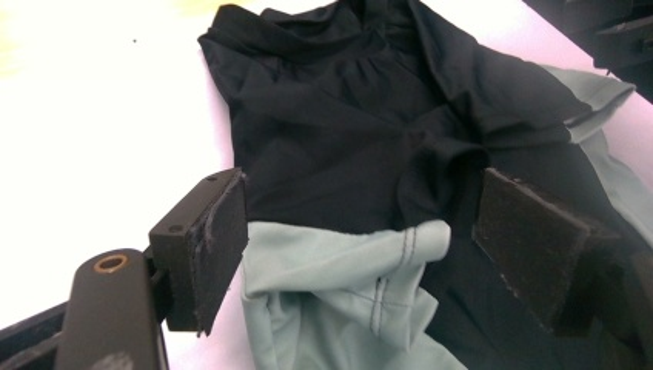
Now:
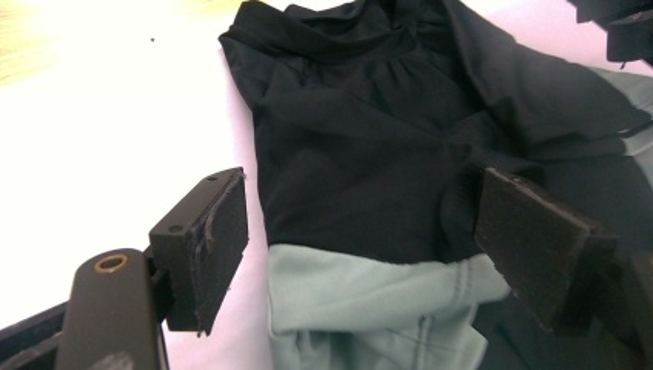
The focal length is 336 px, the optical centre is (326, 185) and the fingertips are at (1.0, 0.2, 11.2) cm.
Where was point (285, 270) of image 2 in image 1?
[258, 243]
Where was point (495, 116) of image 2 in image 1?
[454, 109]
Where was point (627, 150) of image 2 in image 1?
[571, 138]
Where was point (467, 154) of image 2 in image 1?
[422, 140]
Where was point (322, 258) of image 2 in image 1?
[291, 231]
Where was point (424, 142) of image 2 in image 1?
[385, 131]
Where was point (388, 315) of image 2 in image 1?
[346, 275]
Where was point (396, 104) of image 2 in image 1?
[364, 98]
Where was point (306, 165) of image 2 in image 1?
[278, 153]
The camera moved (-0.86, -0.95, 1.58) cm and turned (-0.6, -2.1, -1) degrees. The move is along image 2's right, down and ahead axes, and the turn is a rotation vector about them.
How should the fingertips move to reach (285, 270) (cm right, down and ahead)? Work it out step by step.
Match in image 1: (258, 243)
Lens distortion: small
Without the rotation = (258, 243) rotated by (0.6, 2.1, 1) degrees = (270, 238)
Shift in y = 238 - 270 = -32 px
Pixels from centre = 238 - 185 = 53 px
Depth = (focal length × move down - pixels from centre × move ahead) / shift = (336 × (-0.95) - 53 × 1.58) / (-32) = (-319.2 - 83.74) / (-32) = -402.94 / (-32) = 12.6 cm
Right of the camera = (x - centre x) × depth / focal length = (285 - 326) × 12.6 / 336 = -1.5 cm
Down from the camera = (y - centre y) × depth / focal length = (270 - 185) × 12.6 / 336 = 3.2 cm
From the fingertips = (right, down, depth) - fingertips = (-1.5, 3.2, 12.6) - (1.0, 0.2, 11.2) = (-2.5, 3.0, 1.4) cm
Would closing now pinch that exact spot? no
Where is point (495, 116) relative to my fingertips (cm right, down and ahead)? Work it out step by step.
Match in image 1: (454, 109)
Lens distortion: small
Without the rotation = (454, 109) rotated by (0.6, 2.1, 1) degrees = (470, 107)
Shift in x = 470 - 495 = -25 px
Pixels from centre = 470 - 326 = 144 px
Depth = (focal length × move right - pixels from centre × move ahead) / shift = (336 × (-0.86) - 144 × 1.58) / (-25) = (-288.96 - 227.52) / (-25) = -516.48 / (-25) = 20.7 cm
Right of the camera = (x - centre x) × depth / focal length = (495 - 326) × 20.7 / 336 = 10.4 cm
Down from the camera = (y - centre y) × depth / focal length = (116 - 185) × 20.7 / 336 = -4.3 cm
From the fingertips = (right, down, depth) - fingertips = (10.4, -4.3, 20.7) - (1.0, 0.2, 11.2) = (9.4, -4.5, 9.5) cm
Would closing now pinch that exact spot? no
